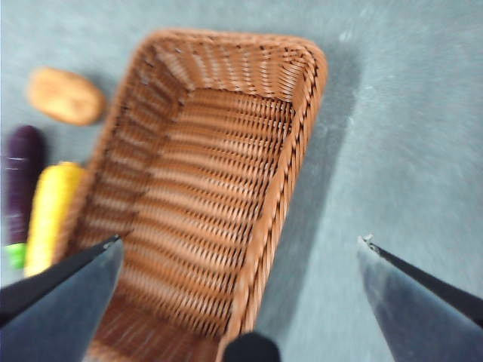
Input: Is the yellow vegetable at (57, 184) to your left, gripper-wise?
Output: Yes.
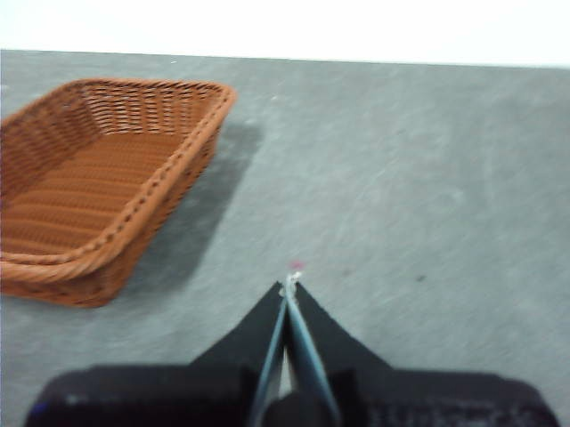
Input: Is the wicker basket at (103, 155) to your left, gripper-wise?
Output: Yes.
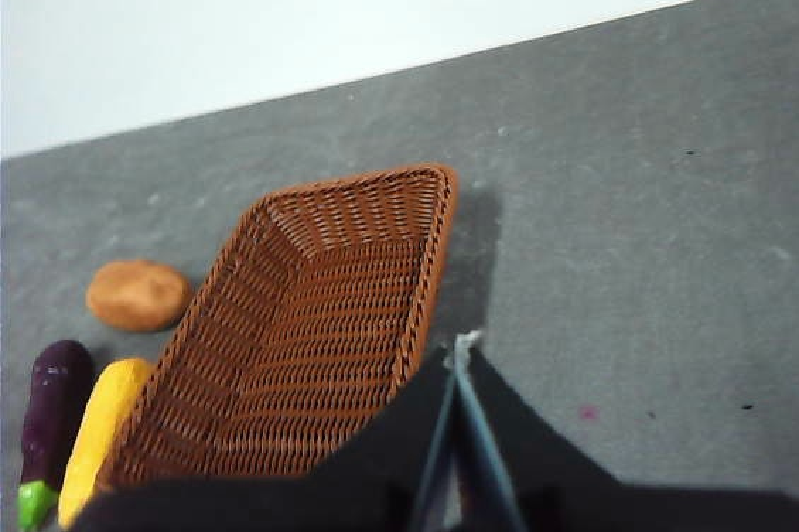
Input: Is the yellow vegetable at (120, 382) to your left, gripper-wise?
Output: Yes.
